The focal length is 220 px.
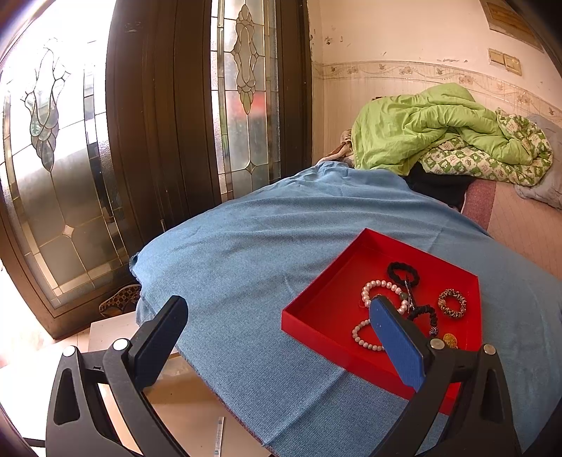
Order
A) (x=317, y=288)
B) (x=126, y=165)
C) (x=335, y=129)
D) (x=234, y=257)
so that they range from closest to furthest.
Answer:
1. (x=317, y=288)
2. (x=234, y=257)
3. (x=126, y=165)
4. (x=335, y=129)

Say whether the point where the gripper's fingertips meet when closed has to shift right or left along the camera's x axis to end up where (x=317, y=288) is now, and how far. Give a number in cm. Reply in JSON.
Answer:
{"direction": "right", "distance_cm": 4.9}

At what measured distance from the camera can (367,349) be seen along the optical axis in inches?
7.93

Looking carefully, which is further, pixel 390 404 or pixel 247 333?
pixel 247 333

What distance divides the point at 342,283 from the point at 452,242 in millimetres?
347

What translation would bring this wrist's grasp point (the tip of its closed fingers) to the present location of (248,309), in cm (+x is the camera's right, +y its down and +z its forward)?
(-4.0, 6.1, 13.3)

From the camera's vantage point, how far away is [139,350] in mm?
60

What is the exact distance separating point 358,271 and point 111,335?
61.1cm

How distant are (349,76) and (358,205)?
0.888m

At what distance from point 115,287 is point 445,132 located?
4.766 feet

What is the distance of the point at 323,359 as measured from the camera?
0.198 meters

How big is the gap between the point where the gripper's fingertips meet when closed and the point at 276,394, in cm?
12.9

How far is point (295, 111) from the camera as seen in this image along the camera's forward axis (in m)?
1.021

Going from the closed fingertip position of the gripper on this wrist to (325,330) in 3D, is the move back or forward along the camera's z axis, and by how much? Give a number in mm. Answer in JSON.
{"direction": "forward", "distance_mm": 96}

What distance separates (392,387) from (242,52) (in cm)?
113.8

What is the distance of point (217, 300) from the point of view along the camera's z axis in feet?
0.903

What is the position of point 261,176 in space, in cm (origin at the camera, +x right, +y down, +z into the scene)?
(-9.1, -29.2, 105.9)

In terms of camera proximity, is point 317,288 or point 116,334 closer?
point 317,288

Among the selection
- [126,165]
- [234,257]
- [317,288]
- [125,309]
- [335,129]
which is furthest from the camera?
[335,129]

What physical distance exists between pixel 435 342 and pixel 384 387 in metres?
0.150

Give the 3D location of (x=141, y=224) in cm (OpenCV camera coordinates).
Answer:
(-53.9, -4.0, 72.1)

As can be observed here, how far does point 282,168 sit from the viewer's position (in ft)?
3.693

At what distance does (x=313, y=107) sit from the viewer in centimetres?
106.0

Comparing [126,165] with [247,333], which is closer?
[247,333]

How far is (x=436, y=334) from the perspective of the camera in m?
0.194

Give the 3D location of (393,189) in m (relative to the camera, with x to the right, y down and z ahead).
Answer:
(0.368, -0.146, 0.614)

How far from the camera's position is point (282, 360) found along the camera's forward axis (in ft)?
0.666
